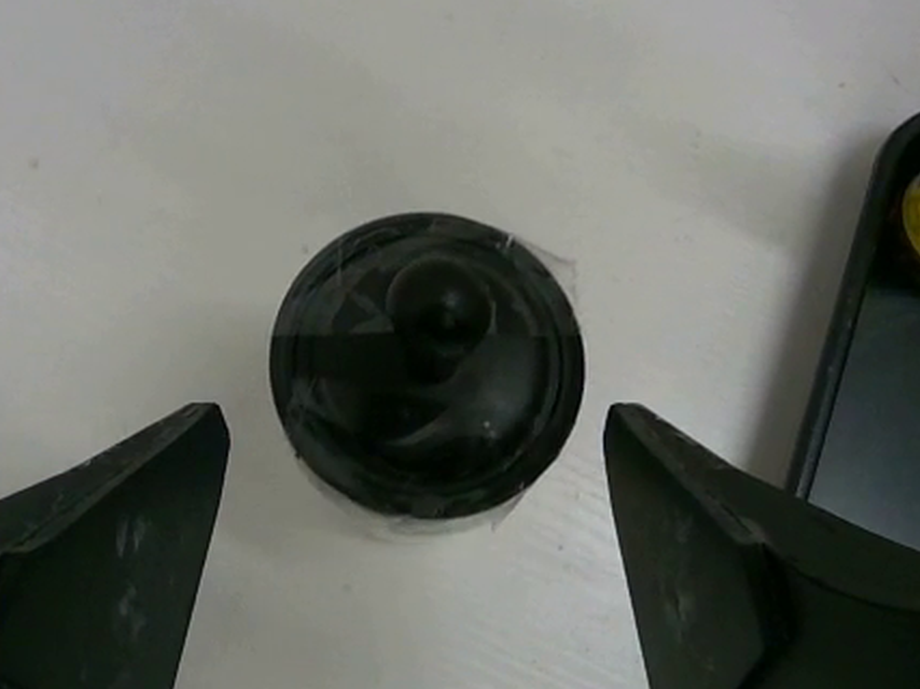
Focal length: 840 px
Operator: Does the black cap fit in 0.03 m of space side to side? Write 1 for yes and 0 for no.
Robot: 0
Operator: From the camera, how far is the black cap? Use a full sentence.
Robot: The black cap sits 0.135 m from the camera.
